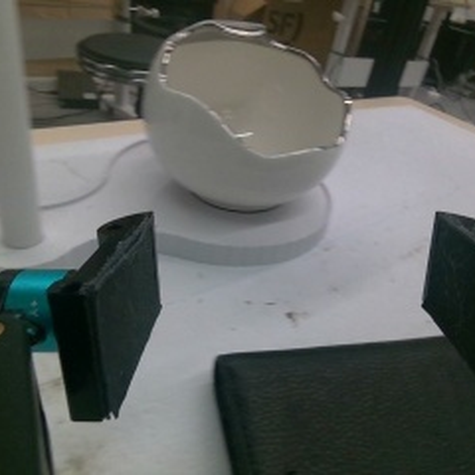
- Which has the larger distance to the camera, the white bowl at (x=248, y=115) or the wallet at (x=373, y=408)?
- the white bowl
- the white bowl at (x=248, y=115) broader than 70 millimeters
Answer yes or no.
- yes
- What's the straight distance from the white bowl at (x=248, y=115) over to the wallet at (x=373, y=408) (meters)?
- 0.239 meters
